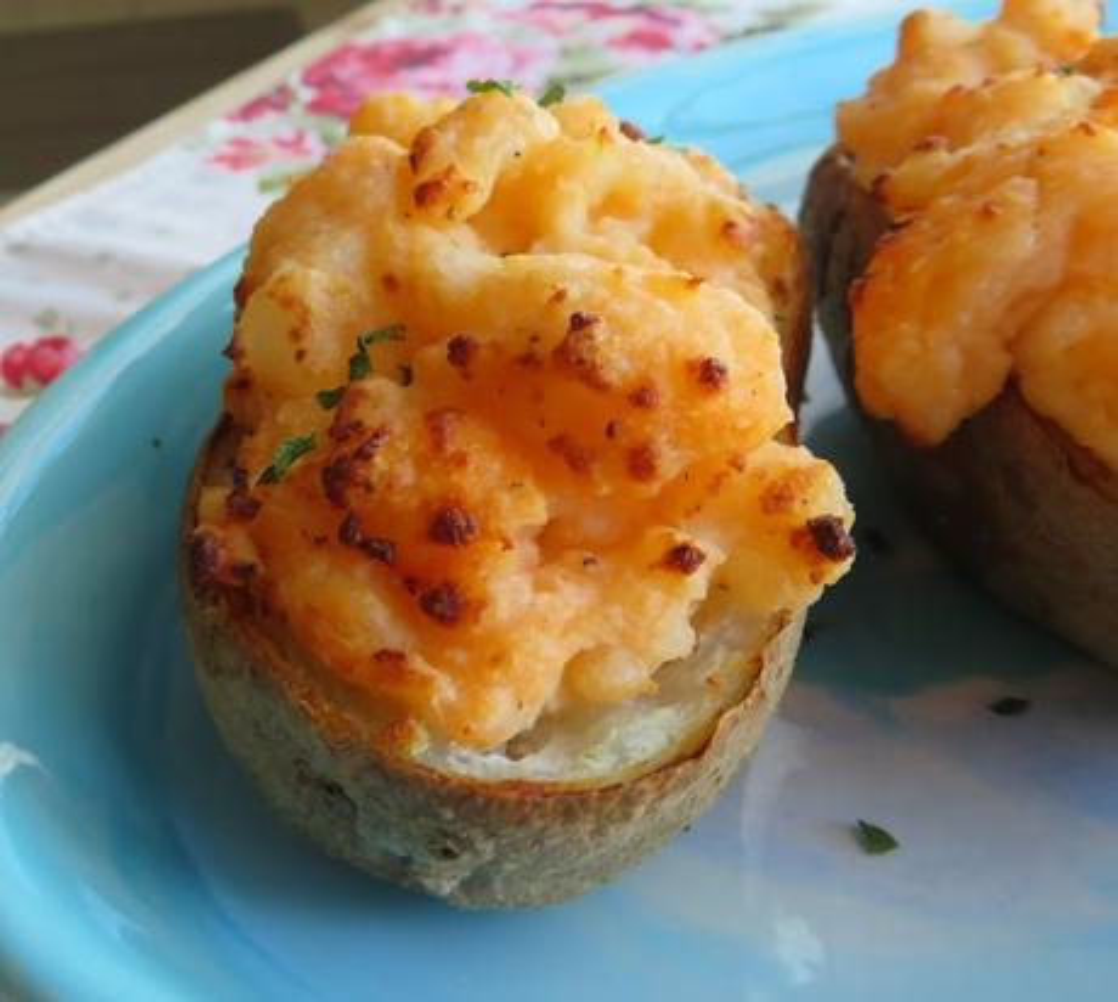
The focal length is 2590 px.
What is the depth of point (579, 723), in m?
0.282
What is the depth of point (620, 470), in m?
0.282
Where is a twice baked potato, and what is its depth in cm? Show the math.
Position in the image: (509, 499)
Opposite edges: (465, 901), (560, 105)
Span in the image = sqrt((560 - 465)^2 + (901 - 105)^2) = 802 px
Actual span ≈ 8.8 cm
Depth = focal length * actual span / span in the image = 2590 * 8.8 / 802 = 28.4 cm
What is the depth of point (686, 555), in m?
0.280
